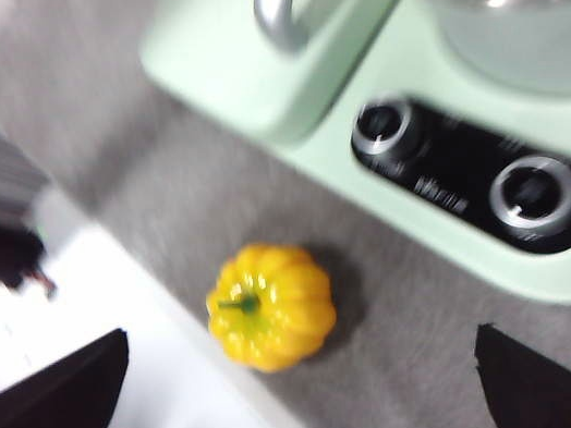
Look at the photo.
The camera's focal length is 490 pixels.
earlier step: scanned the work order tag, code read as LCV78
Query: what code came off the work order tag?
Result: LCV78
Query: Depth of pixel (250, 65) from the viewer, in cm? Number only.
Result: 30.7
Query: Estimate depth: pixel (558, 94). [cm] Number only.
Result: 23.2
Query: Which of these two is further from the camera: pixel (68, 237), pixel (51, 404)?
Result: pixel (68, 237)
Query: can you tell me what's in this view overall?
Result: a small shiny yellow pumpkin with a green stem sits on a grey surface, next to a mint green appliance with a black panel and knobs. there's a white area at the lower left, and dark gripper fingers show at the bottom corners. the picture is a bit blurry.
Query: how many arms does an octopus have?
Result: eight
Query: Check whether the distance from the camera to pixel (380, 248) exceeds 40 centimetres.
Result: no
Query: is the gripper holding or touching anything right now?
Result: no, nothing
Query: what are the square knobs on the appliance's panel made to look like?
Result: the knobs are actually round, with silver rims and dark centers.
